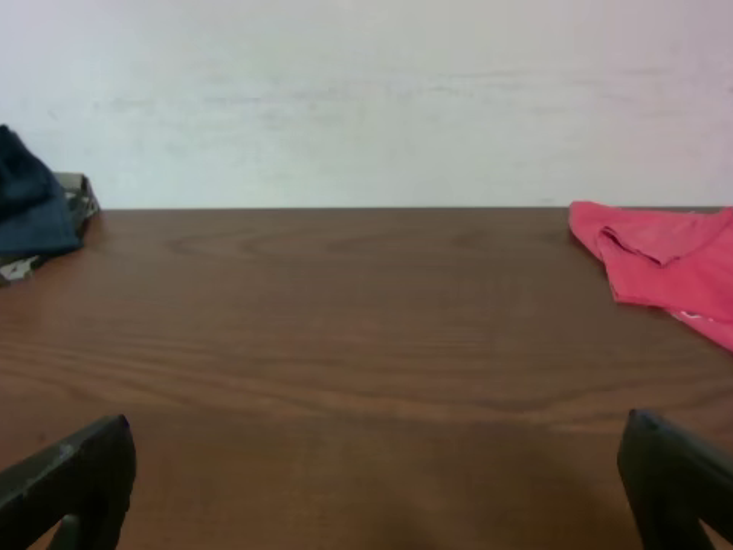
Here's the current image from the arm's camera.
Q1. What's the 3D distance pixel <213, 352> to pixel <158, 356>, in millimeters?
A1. About 44 millimeters.

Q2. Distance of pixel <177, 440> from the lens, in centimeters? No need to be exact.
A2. I'd estimate 32 centimeters.

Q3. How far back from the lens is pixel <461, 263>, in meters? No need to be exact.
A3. Roughly 0.49 meters.

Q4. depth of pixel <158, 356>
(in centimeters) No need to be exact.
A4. Roughly 40 centimeters.

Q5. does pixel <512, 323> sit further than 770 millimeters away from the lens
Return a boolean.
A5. False

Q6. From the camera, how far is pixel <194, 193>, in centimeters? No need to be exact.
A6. 66 centimeters.

